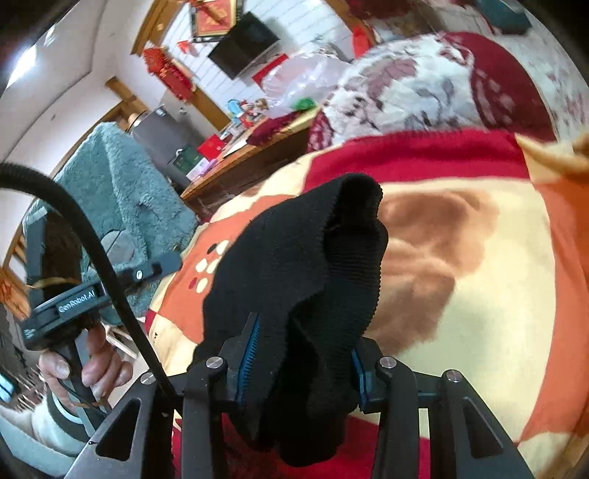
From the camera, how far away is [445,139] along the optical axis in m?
0.201

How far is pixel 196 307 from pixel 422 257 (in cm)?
32.4

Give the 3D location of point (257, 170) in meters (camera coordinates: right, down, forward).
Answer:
(-0.171, -0.406, 0.941)

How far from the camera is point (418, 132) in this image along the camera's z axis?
22.5 centimetres

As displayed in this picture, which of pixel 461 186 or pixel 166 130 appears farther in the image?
pixel 166 130

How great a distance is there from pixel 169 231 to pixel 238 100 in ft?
7.519

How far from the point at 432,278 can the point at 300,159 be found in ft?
1.216

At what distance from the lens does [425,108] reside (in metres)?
0.261

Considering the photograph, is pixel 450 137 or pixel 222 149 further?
pixel 222 149

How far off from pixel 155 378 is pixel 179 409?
15 millimetres

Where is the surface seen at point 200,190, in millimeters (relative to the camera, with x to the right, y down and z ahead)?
(-599, -447, 1290)

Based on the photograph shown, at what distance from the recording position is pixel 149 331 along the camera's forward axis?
1.363 ft

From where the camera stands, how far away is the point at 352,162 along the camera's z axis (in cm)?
28.7

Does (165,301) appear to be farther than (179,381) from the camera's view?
Yes

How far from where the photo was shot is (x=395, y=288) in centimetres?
16.4

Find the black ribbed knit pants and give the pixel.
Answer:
(302, 273)

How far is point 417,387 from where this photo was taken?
0.064 metres

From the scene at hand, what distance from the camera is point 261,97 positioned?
1.900 meters
